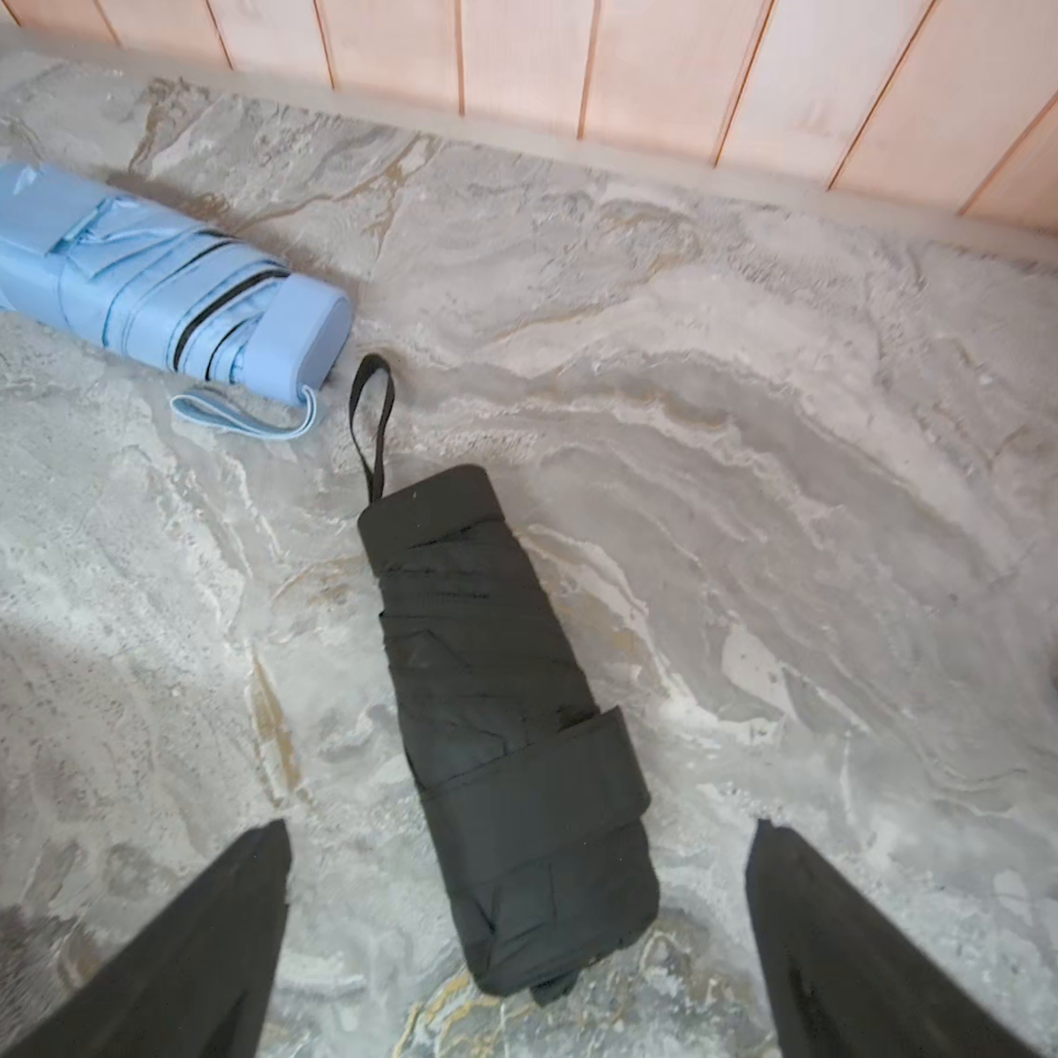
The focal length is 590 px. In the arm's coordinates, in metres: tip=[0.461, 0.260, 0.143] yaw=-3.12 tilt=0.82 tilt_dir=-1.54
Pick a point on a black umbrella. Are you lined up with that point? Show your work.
Black umbrella: pixel (531, 784)
Going straight down, the gripper lands at: (528, 811)
Gap right in the picture ≈ 0.001 m
Gap up in the picture ≈ 0.008 m
Picture right, in the arm's axes = (cos(yaw), sin(yaw)) = (cos(-3.12), sin(-3.12)) = (-1.000, -0.022)
Picture up, in the arm's axes = (-sin(yaw), cos(yaw)) = (0.022, -1.000)
Move = gap right * picture right + gap up * picture up = 0.001 * (-1.000, -0.022) + 0.008 * (0.022, -1.000) = (-0.001, -0.008) m
New position = tip + move = (0.461, 0.260) + (-0.001, -0.008) = (0.460, 0.252) m
Length of the move = sqrt((-0.001)^2 + (-0.008)^2) = 0.008 m
Lined up (within 0.02 m)? 0.008 < 0.02, so yes
